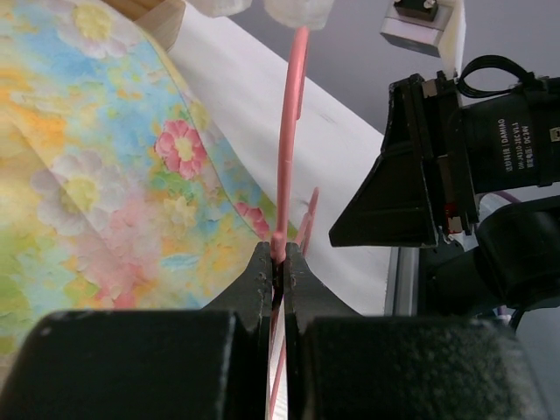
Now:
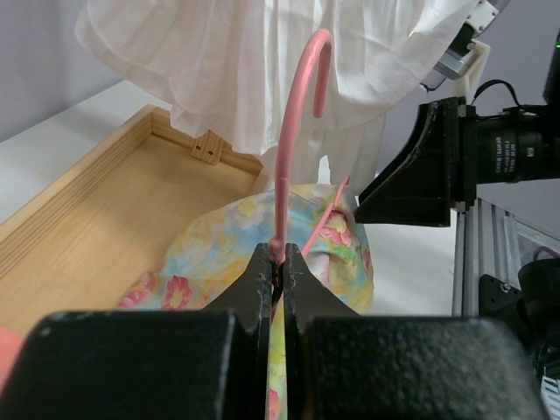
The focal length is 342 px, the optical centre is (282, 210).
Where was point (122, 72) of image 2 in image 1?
out of view
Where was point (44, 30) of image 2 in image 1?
out of view
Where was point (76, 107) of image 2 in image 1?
out of view
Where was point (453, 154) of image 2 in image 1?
moved
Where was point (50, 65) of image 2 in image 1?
out of view
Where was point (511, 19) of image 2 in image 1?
out of view
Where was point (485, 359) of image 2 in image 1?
on the gripper
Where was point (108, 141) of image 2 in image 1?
out of view
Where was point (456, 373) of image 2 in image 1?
on the gripper
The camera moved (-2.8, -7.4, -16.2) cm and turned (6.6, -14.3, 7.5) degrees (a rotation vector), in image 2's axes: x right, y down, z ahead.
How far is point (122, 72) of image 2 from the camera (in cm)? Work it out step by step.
In image 1: out of view, so can't triangulate
Depth ≈ 39.3 cm
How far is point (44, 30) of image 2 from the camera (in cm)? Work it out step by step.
In image 1: out of view, so can't triangulate
Depth ≈ 49.3 cm
